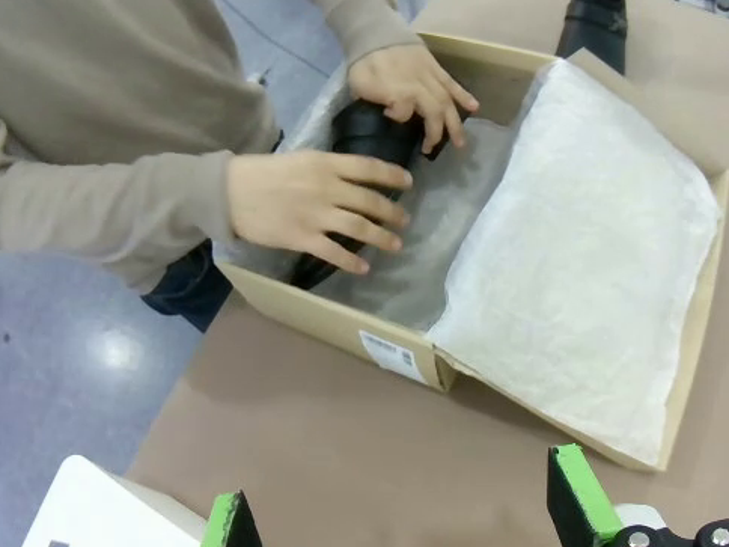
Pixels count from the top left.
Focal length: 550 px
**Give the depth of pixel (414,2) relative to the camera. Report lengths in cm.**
I'd estimate 114.6 centimeters.

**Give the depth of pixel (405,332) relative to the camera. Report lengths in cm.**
I'd estimate 39.3 centimeters.

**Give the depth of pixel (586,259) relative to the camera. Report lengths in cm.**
I'd estimate 44.4 centimeters.

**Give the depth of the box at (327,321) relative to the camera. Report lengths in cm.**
I'd estimate 45.9 centimeters.

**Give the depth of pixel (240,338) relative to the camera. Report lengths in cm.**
I'd estimate 56.8 centimeters.

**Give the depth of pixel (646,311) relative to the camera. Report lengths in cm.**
I'd estimate 46.0 centimeters.

